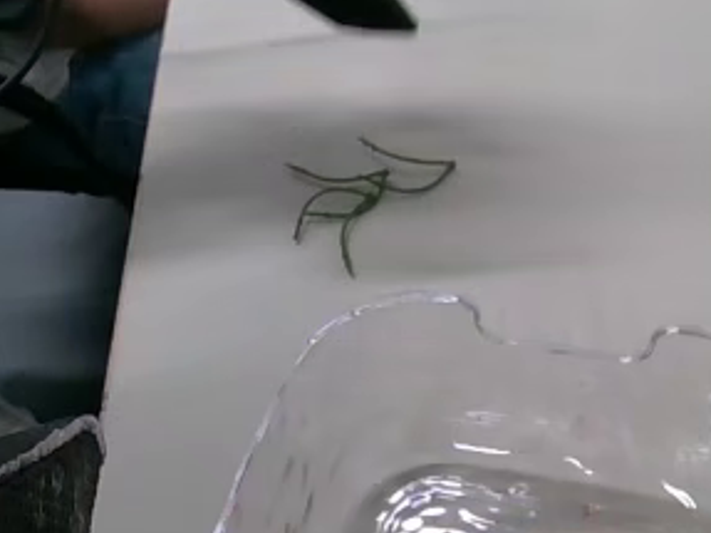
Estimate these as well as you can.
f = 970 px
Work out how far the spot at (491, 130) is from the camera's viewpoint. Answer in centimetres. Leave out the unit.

47.2

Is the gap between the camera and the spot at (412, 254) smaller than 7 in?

No.

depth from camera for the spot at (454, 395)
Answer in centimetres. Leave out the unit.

34.0

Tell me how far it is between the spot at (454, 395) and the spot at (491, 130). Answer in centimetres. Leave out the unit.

17.3

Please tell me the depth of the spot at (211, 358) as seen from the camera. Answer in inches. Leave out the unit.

15.6

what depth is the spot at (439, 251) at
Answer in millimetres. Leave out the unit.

420

